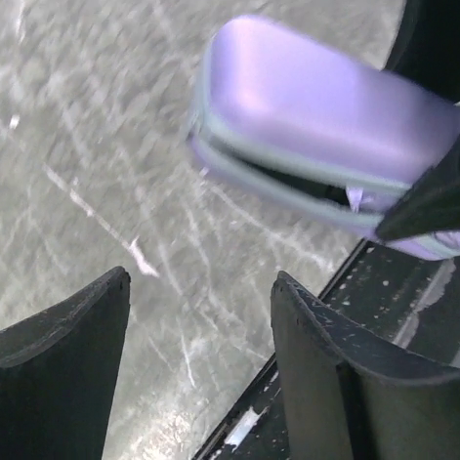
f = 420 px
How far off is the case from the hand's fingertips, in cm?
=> Around 7 centimeters
